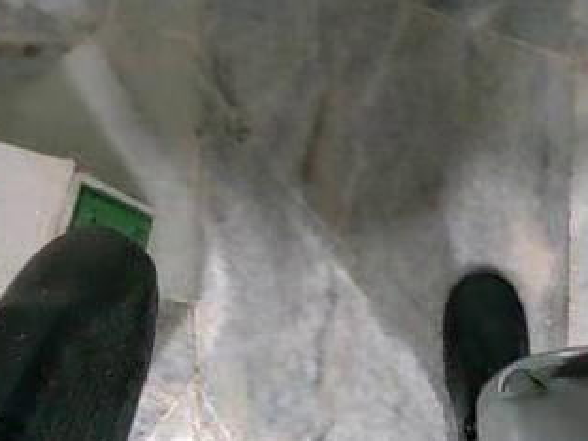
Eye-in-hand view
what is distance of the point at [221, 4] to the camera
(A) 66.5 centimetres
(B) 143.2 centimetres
A

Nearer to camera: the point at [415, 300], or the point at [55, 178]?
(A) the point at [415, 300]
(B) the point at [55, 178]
B

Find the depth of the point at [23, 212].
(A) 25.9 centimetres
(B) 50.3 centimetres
B

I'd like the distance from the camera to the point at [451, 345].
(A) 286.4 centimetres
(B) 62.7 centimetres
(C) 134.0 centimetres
B

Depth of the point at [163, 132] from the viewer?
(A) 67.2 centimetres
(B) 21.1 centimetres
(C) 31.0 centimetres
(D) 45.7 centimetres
A

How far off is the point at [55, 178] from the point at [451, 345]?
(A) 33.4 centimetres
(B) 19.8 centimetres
A

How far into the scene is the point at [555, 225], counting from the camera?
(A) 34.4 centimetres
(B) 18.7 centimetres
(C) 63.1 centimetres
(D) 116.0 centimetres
C

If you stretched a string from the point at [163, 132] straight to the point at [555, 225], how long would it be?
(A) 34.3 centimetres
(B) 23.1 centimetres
A

